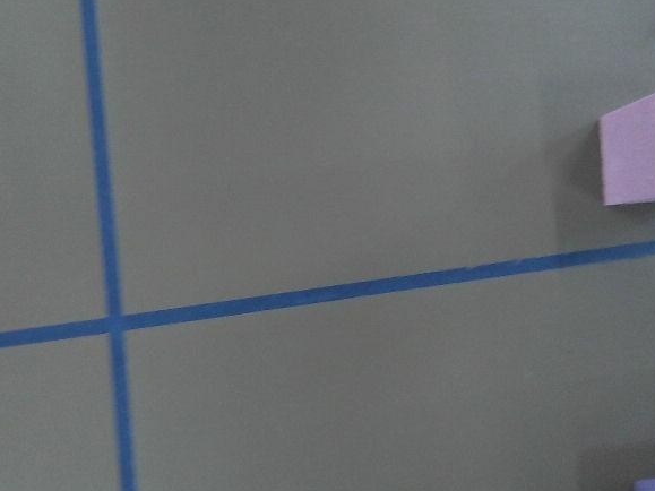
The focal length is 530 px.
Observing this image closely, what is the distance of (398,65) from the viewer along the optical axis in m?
0.356

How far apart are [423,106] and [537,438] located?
0.235 m

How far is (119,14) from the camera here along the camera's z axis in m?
0.347

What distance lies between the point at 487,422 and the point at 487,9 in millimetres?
279

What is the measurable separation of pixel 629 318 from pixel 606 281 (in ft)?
0.098

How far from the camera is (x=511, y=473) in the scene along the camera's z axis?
349 mm

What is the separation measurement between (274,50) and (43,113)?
15.6 centimetres

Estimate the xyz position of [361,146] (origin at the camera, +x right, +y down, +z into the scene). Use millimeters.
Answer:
(23, -66, 352)

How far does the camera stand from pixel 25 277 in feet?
1.105

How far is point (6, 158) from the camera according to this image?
0.339m

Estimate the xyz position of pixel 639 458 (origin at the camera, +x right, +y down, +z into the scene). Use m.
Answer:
(0.211, 0.144, 0.353)

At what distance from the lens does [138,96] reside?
0.345 m

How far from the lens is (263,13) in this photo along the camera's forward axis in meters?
0.352

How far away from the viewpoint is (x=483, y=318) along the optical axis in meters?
0.352

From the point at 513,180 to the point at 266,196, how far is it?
0.166m

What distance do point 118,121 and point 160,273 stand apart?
0.103m

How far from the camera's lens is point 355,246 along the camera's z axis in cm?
34.9

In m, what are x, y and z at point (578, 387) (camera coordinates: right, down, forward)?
(0.169, 0.096, 0.353)
